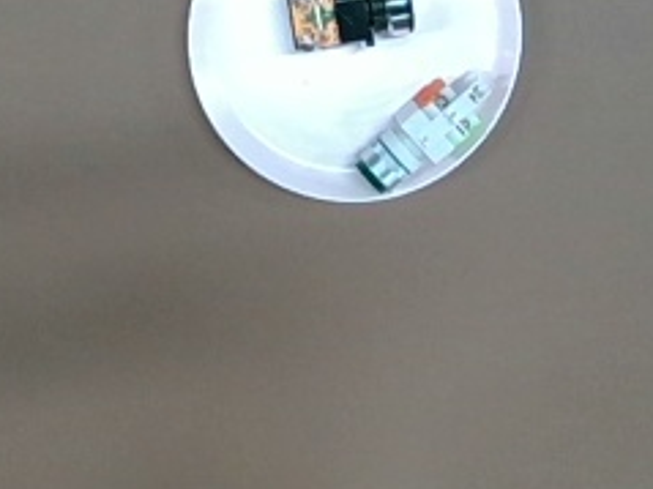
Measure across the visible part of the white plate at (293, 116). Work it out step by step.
True size ≈ 18.4 cm
Edge pixels: (189, 35), (520, 35)
Size in pixels = 520 − 189 = 331 px
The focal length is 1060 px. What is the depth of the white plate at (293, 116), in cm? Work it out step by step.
Distance = focal length × true size / size in pixels = 1060 × 18.4 / 331 = 58.9 cm
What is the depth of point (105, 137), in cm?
62.3
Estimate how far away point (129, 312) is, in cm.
64.3
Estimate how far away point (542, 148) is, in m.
0.611
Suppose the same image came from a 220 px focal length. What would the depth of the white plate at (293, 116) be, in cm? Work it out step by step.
Distance = focal length × true size / size in pixels = 220 × 18.4 / 331 = 12.2 cm
